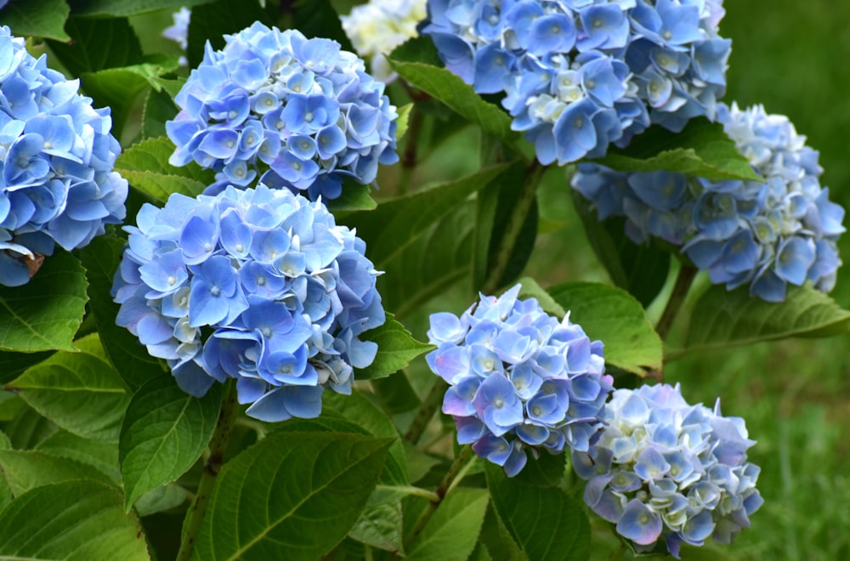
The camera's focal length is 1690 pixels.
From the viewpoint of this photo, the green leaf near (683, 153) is 105.9 cm away.
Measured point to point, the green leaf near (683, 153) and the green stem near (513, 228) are 15.5 cm apart.
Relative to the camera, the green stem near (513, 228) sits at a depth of 116.9 cm.
